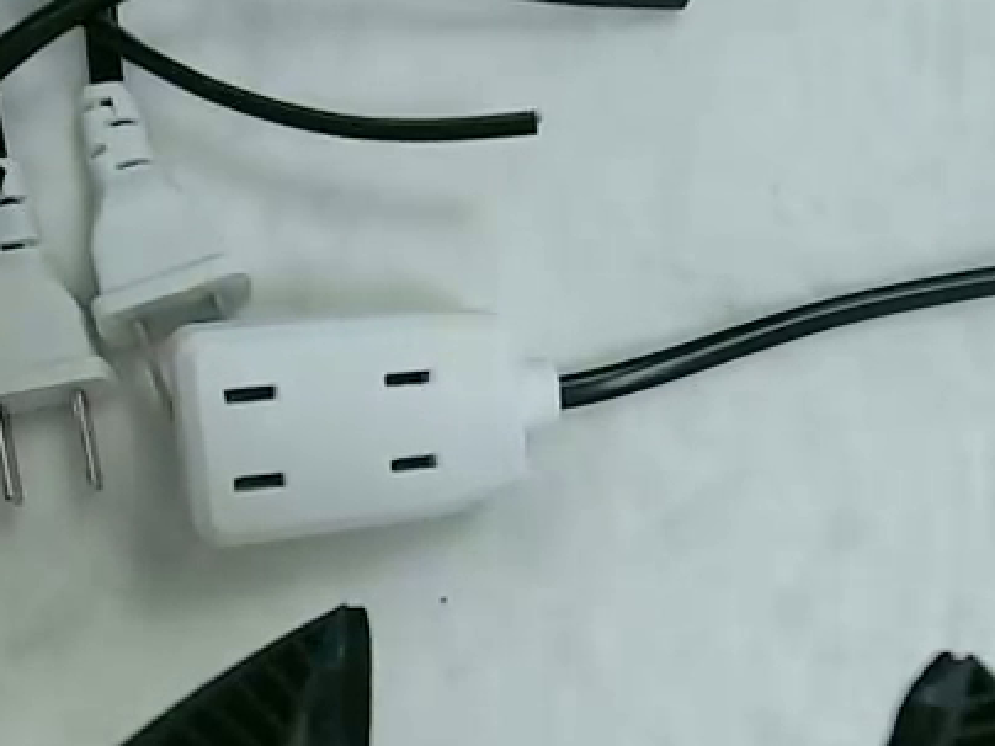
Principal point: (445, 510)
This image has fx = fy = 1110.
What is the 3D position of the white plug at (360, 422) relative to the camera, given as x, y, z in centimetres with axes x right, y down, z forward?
(-1.2, -1.3, 15.8)

